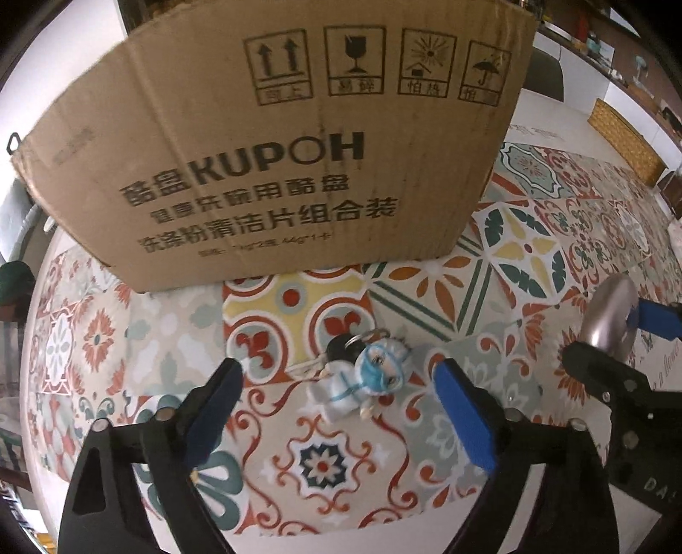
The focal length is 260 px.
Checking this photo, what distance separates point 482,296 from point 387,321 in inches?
2.61

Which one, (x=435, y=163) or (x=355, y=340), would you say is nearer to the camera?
(x=435, y=163)

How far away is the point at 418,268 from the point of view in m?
0.162

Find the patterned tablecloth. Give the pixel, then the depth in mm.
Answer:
[324, 465], 114 mm

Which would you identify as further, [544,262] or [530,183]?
[530,183]

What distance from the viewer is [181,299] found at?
6.39 inches

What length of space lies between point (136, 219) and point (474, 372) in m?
0.195

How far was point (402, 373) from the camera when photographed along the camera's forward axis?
4.39 inches

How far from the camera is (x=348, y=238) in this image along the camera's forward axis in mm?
134

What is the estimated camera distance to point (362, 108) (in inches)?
2.70

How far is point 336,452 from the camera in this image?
117mm

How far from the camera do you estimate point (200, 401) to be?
0.236 feet

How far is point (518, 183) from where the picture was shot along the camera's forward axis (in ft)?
0.654

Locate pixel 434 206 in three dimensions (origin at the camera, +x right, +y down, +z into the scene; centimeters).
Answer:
(4.6, -4.0, 11.6)

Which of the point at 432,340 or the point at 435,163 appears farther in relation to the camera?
the point at 432,340

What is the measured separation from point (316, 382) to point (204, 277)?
97 millimetres

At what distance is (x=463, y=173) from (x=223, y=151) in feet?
0.316

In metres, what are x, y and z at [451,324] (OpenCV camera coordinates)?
(0.067, 0.020, 0.144)

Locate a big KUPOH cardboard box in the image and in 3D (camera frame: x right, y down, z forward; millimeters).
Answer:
(273, 141), at (-22, -50, 77)

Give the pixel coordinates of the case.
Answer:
(610, 315)
